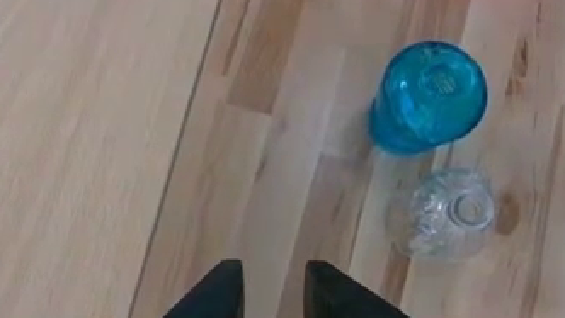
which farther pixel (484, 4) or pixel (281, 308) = pixel (484, 4)
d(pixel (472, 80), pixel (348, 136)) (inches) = 4.3
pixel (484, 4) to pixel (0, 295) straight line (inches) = 16.8
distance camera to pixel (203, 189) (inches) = 16.8
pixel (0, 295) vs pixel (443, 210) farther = pixel (443, 210)
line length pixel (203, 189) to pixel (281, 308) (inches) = 4.3
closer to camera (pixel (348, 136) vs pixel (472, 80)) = pixel (472, 80)
